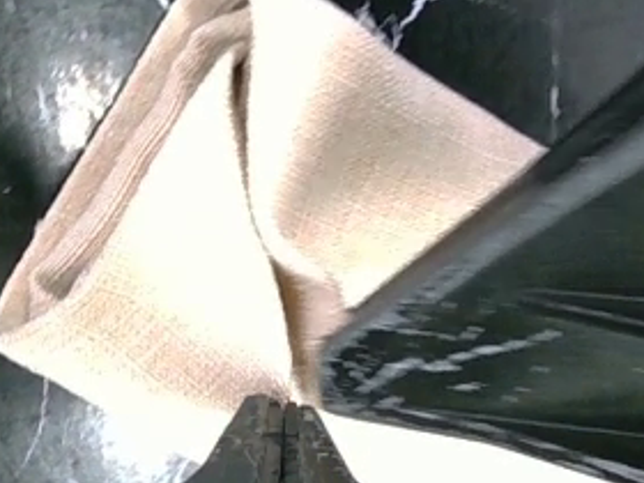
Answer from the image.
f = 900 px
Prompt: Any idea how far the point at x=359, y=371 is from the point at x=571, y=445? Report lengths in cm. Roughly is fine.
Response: 3 centimeters

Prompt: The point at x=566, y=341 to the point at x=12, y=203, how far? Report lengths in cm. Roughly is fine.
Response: 10 centimeters

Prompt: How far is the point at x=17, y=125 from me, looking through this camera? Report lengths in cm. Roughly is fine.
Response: 16 centimeters

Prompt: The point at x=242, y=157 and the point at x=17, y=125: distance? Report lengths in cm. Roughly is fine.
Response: 4 centimeters

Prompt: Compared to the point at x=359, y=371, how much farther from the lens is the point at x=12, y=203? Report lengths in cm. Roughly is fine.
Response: 3 centimeters

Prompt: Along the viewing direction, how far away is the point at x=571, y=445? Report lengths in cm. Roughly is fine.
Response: 13 centimeters

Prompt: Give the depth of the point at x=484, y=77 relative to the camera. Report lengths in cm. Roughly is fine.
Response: 20 centimeters

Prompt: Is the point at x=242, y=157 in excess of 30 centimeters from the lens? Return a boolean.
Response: false

